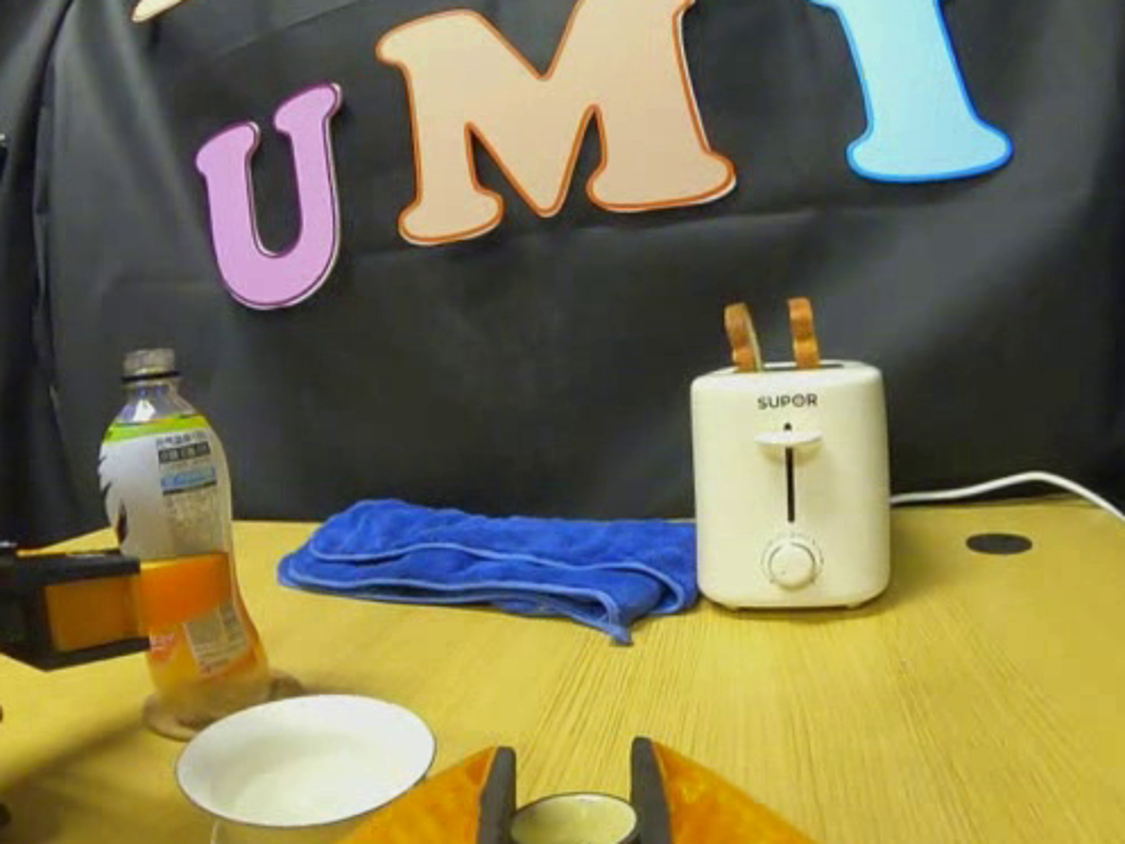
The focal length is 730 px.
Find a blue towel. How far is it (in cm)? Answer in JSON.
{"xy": [598, 573], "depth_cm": 47.7}
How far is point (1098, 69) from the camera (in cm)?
47.1
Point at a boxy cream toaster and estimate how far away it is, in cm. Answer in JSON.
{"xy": [788, 419], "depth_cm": 41.2}
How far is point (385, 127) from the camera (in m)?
0.789
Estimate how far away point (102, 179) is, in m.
0.942
